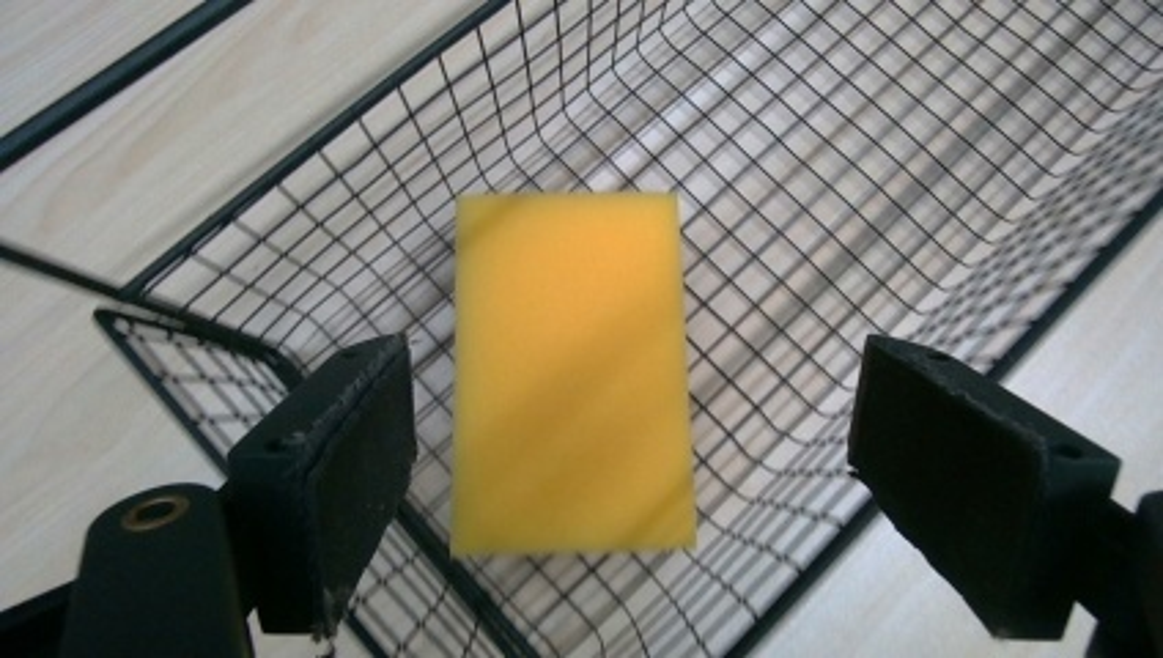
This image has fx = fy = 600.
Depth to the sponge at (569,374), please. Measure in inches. Estimated at 6.8 inches.
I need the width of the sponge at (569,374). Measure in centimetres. 6.7 centimetres or so.
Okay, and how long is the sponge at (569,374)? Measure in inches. It's about 4.2 inches long.
